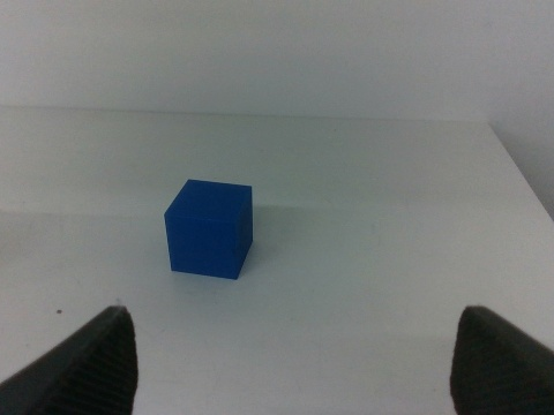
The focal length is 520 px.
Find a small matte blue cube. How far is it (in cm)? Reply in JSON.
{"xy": [207, 228], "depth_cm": 35.7}
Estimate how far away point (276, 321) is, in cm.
35.5
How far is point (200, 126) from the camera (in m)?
0.61
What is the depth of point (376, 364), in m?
0.33
